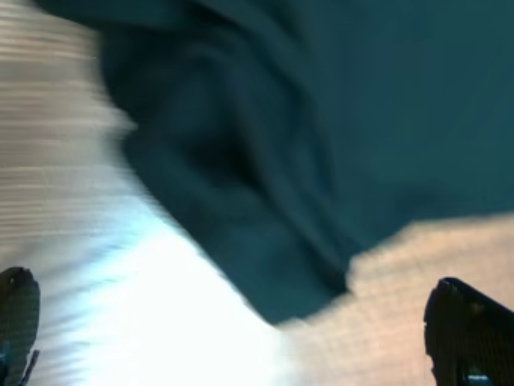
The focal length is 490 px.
Operator: Tell me whether the fabric at (403, 24) is left or right of the end effector. Return JSON.
Robot: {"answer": "right"}
Operator: Along the direction of approach, how far does the fabric at (403, 24) lie ahead of the tips in centimetres? A rough figure will do. Return JSON.
Robot: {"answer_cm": 17}
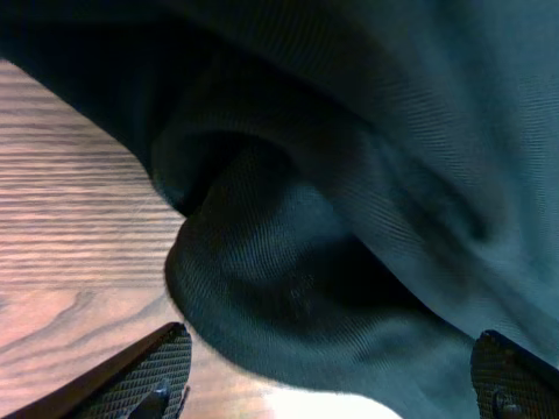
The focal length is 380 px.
Operator: Tell me whether the black garment at (424, 158) is left or right of the end effector. Return JSON.
Robot: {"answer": "right"}
Operator: Along the direction of approach, how far does the black garment at (424, 158) lie ahead of the tips in centimetres? A rough figure will do. Return JSON.
Robot: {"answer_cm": 3}
